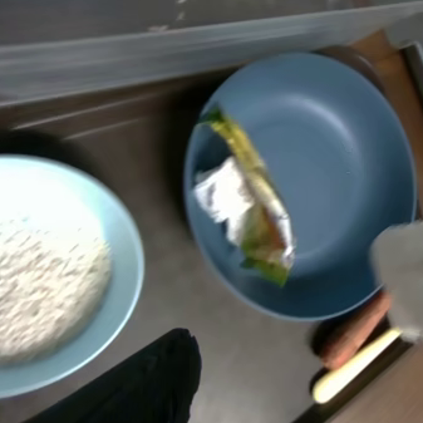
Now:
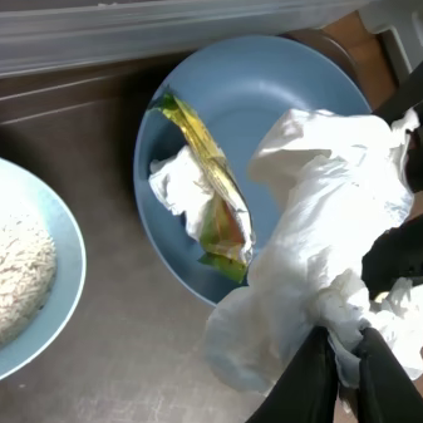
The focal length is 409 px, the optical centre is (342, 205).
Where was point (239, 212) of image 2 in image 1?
[280, 219]
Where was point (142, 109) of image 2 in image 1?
[192, 123]
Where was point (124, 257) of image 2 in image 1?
[171, 263]
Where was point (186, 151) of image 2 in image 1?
[231, 161]
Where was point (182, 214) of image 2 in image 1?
[224, 221]
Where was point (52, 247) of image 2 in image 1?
[108, 253]
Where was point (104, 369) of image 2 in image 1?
hidden
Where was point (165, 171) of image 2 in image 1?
[210, 180]
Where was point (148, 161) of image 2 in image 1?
[194, 171]
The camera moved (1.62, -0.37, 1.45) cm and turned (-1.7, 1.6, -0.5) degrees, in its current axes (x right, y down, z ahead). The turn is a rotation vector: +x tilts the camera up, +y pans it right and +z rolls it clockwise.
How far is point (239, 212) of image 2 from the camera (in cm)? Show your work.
Same point in image 1: (280, 219)
Lens distortion: small
With the camera's turn undone = (280, 219) rotated by (1.7, -1.6, 0.5) degrees = (268, 206)
Shift in x = 268 - 239 = 29 px
Pixels from centre = 268 - 342 = -74 px
Depth = (focal length × move right - pixels from centre × move ahead) / shift = (409 × 1.62 - (-74) × 1.45) / 29 = (662.58 - (-107.3)) / 29 = 769.88 / 29 = 26.5 cm
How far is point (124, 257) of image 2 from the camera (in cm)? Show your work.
Same point in image 1: (171, 263)
Lens distortion: small
With the camera's turn undone = (171, 263) rotated by (1.7, -1.6, 0.5) degrees = (158, 250)
Shift in x = 158 - 124 = 34 px
Pixels from centre = 158 - 342 = -184 px
Depth = (focal length × move right - pixels from centre × move ahead) / shift = (409 × 1.62 - (-184) × 1.45) / 34 = (662.58 - (-266.8)) / 34 = 929.38 / 34 = 27.3 cm
